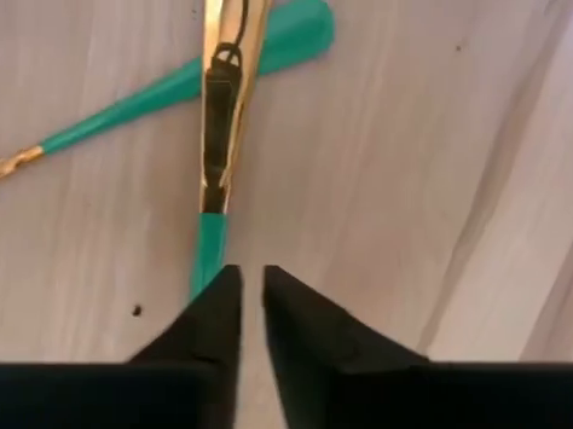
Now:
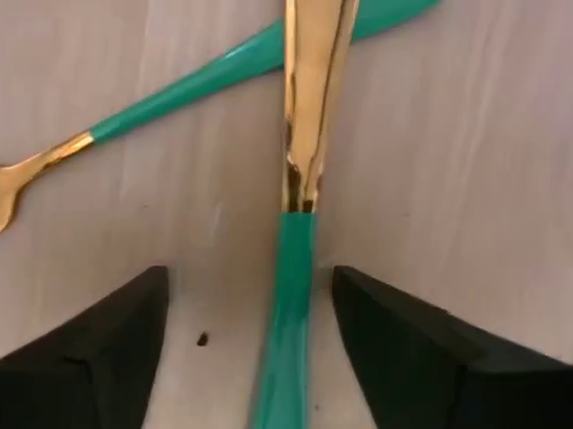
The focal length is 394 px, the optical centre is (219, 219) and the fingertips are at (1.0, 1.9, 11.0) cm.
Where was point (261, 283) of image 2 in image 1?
[180, 269]
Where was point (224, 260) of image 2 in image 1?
[152, 251]
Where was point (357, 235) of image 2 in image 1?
[260, 230]
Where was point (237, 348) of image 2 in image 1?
[162, 319]
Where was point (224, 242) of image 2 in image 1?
[152, 236]
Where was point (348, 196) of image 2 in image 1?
[254, 200]
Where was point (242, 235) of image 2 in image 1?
[166, 230]
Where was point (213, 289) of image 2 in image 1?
[144, 273]
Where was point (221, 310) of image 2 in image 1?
[150, 289]
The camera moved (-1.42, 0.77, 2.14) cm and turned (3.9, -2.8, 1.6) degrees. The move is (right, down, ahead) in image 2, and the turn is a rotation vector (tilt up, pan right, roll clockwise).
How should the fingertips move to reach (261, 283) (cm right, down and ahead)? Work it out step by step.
Match in image 1: (180, 269)
Lens distortion: small
With the camera's turn undone = (180, 269) rotated by (-3.9, 2.8, -1.6) degrees = (201, 297)
Disparity in x = 201 − 261 = -60 px
Pixels from centre = 201 − 219 = -18 px
Depth = (focal length × move right − pixels from centre × move ahead) / disparity = (394 × (-1.42) − (-18) × 2.14) / (-60) = (-559.48 − (-38.52)) / (-60) = -520.96 / (-60) = 8.7 cm
Right of the camera = (x − centre x) × depth / focal length = (261 − 219) × 8.7 / 394 = 0.9 cm
Down from the camera = (y − centre y) × depth / focal length = (283 − 219) × 8.7 / 394 = 1.4 cm
From the fingertips = (right, down, depth) − fingertips = (0.9, 1.4, 8.7) − (1.0, 1.9, 11.0) = (-0.1, -0.5, -2.3) cm
Is that point where the fingertips would close? maybe
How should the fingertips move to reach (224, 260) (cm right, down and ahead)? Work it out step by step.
Match in image 1: (152, 251)
Lens distortion: small
With the camera's turn undone = (152, 251) rotated by (-3.9, 2.8, -1.6) degrees = (173, 279)
Disparity in x = 173 − 224 = -51 px
Pixels from centre = 173 − 219 = -46 px
Depth = (focal length × move right − pixels from centre × move ahead) / disparity = (394 × (-1.42) − (-46) × 2.14) / (-51) = (-559.48 − (-98.44)) / (-51) = -461.04 / (-51) = 9.0 cm
Right of the camera = (x − centre x) × depth / focal length = (224 − 219) × 9.0 / 394 = 0.1 cm
Down from the camera = (y − centre y) × depth / focal length = (260 − 219) × 9.0 / 394 = 0.9 cm
From the fingertips = (right, down, depth) − fingertips = (0.1, 0.9, 9.0) − (1.0, 1.9, 11.0) = (-0.9, -1.0, -2.0) cm
Is that point where the fingertips would close? maybe
